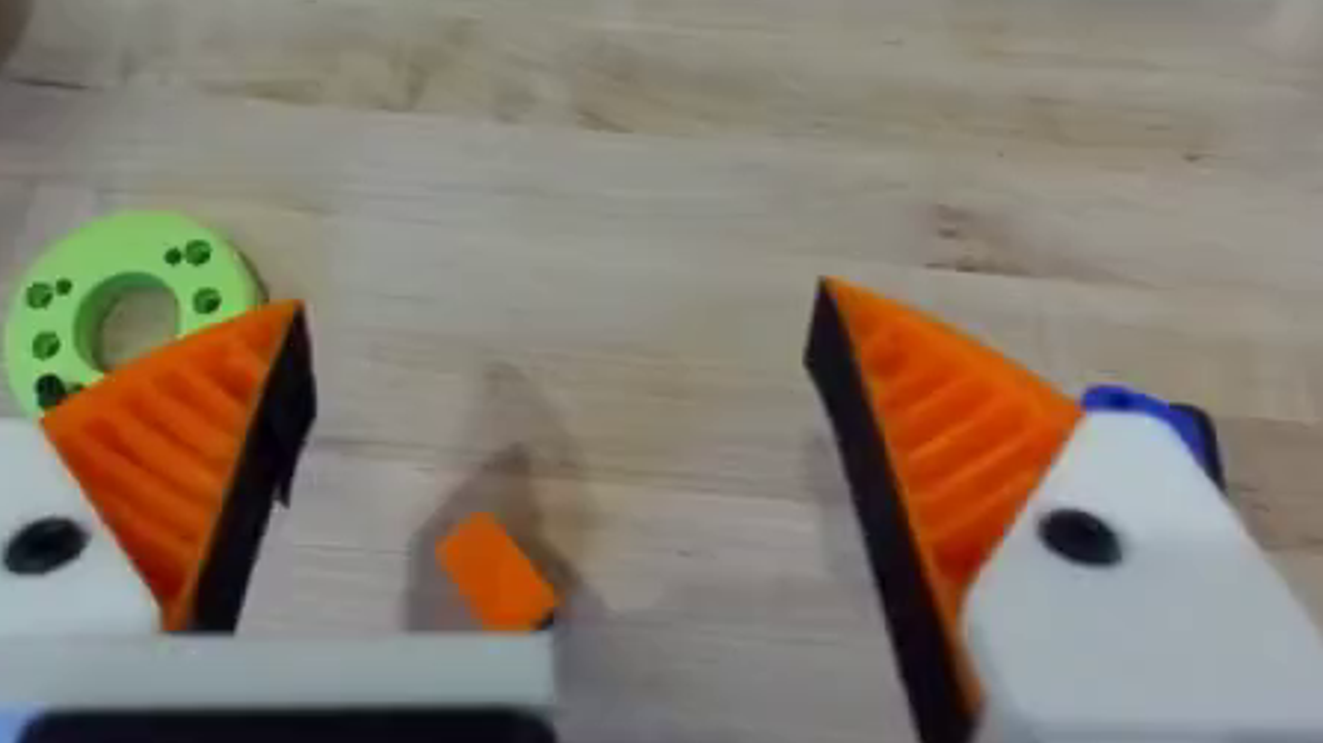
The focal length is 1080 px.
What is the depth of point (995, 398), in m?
0.145
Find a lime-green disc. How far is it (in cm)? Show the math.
Position in the image: (116, 309)
Endpoints: (4, 344), (226, 239)
Apparent size = √((226 − 4)² + (344 − 239)²) = 246 px
True size ≈ 8.5 cm
Depth = focal length × true size ÷ apparent size = 1080 × 8.5 ÷ 246 = 37.3 cm
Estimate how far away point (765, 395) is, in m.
0.396
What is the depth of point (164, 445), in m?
0.142
